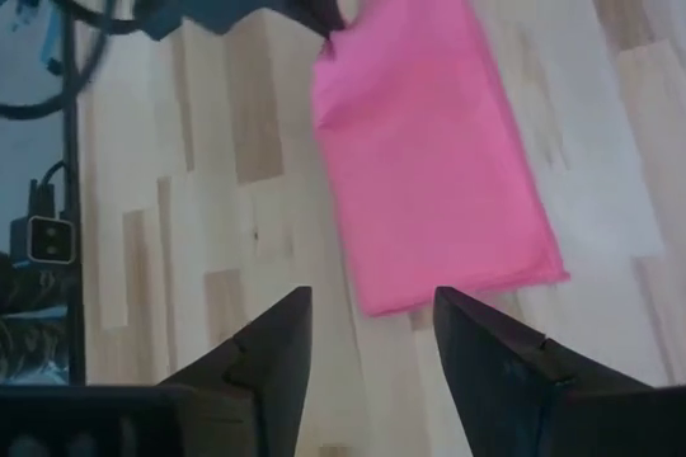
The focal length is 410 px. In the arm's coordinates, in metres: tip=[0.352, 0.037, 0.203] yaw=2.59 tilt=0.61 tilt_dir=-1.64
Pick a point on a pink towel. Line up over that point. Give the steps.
Pink towel: at (443, 226)
Where the gripper would land: (435, 303)
Offset right in the image ~ 0.009 m
Offset up in the image ~ 0.058 m
Image right, in the arm's axes = (cos(yaw), sin(yaw)) = (cos(2.59), sin(2.59)) = (-0.852, 0.524)
Image up, in the arm's axes = (-sin(yaw), cos(yaw)) = (-0.524, -0.852)
Move = offset right * image right + offset up * image up = 0.009 * (-0.852, 0.524) + 0.058 * (-0.524, -0.852) = (-0.038, -0.045) m
New position = tip + move = (0.352, 0.037) + (-0.038, -0.045) = (0.314, -0.008) m
Length of the move = sqrt((-0.038)**2 + (-0.045)**2) = 0.059 m
Lined up before moving (within 0.02 m)? 0.059 >= 0.02, so no
